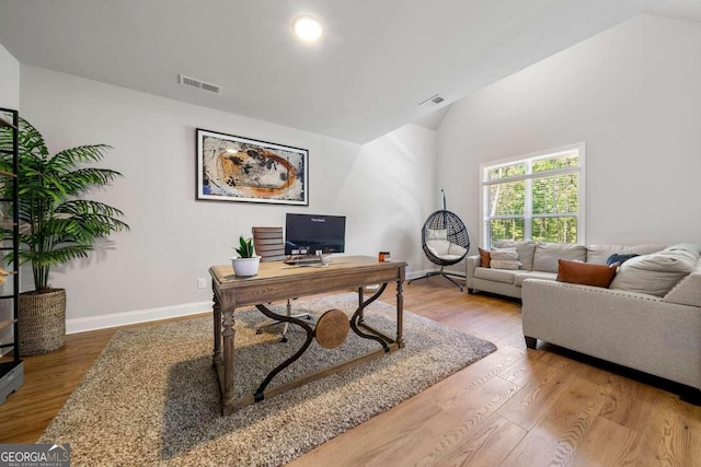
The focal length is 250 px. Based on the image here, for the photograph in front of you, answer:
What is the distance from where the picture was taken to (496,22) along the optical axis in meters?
1.82

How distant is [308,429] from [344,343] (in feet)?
3.14

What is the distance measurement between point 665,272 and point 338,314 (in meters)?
2.11

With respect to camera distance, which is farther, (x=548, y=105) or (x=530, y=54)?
(x=548, y=105)

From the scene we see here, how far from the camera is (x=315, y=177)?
3.88 meters

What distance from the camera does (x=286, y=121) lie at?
3.45 m

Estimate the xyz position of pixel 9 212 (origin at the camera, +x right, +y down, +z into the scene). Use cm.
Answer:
(-265, -16, 197)

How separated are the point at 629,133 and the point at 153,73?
5.46 metres

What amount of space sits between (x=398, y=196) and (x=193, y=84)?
354cm

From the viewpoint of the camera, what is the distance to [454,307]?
10.5ft

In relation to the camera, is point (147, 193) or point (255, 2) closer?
point (255, 2)

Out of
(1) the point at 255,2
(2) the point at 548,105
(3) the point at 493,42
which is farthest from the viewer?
(2) the point at 548,105

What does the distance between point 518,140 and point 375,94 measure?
2.97 metres

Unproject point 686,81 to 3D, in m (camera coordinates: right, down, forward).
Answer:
(3.78, -1.71, 2.86)

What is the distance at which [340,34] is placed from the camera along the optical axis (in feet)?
6.32

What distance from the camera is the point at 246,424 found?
1.27 meters

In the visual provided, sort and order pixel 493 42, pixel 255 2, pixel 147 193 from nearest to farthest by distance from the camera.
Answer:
pixel 255 2 → pixel 493 42 → pixel 147 193

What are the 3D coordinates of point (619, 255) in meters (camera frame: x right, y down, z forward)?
(3.06, 0.25, 2.89)

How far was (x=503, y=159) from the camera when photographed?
446cm

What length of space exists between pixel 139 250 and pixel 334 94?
8.77 feet

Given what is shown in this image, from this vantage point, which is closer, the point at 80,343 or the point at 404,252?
the point at 80,343

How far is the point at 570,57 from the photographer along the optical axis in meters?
3.72

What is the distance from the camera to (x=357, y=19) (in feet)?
5.86
